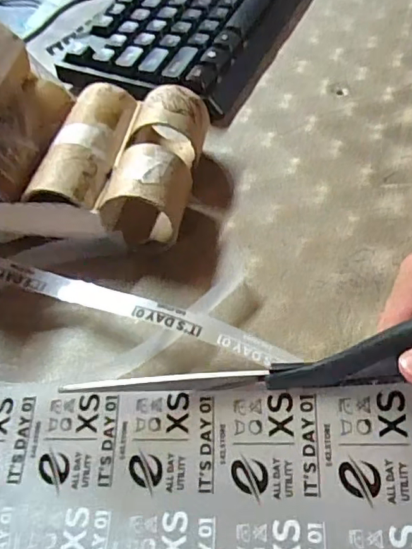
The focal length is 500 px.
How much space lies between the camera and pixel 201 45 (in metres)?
0.390

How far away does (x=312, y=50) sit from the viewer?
418 mm

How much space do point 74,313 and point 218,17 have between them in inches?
10.78

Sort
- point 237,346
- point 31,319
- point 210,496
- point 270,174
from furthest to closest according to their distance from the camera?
point 270,174
point 31,319
point 237,346
point 210,496

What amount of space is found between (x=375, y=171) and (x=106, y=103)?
0.172 meters

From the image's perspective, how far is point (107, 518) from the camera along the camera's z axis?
0.190 meters

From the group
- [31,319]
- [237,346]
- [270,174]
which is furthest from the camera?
[270,174]

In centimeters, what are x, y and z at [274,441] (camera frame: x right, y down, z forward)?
(2.6, 6.3, 18.2)

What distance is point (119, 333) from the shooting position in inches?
10.22

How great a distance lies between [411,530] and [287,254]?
6.29 inches

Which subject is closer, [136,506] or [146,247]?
[136,506]

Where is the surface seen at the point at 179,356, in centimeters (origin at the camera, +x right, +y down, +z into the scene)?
(-1.3, 4.2, 24.7)

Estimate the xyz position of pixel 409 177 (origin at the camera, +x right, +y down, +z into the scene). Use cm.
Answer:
(12.7, -5.8, 31.2)

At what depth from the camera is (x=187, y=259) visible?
286 mm

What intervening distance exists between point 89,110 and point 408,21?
0.285m

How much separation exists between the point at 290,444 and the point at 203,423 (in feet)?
0.114

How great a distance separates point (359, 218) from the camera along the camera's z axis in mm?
293

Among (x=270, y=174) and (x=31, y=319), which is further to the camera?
(x=270, y=174)

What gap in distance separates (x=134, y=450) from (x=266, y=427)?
55 mm

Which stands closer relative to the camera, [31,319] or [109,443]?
[109,443]

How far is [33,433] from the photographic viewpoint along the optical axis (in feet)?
0.699

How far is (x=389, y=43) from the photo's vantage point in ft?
1.351

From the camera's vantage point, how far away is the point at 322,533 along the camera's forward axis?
0.549 ft
